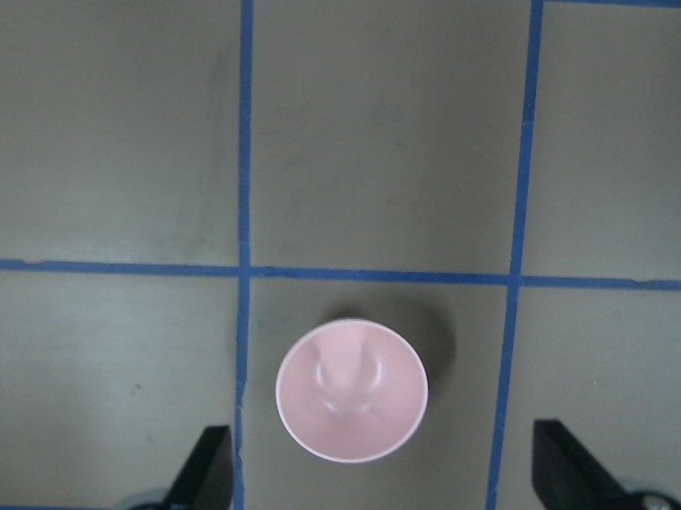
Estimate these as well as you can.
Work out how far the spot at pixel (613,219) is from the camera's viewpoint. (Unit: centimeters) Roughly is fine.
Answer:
43 cm
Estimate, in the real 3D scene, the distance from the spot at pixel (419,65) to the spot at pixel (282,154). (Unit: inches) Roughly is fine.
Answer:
5 in
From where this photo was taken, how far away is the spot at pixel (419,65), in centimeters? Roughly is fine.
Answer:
41 cm
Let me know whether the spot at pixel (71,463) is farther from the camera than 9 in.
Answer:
Yes
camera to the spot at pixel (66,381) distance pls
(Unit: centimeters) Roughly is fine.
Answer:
44 cm
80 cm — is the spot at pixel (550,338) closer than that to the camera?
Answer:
Yes
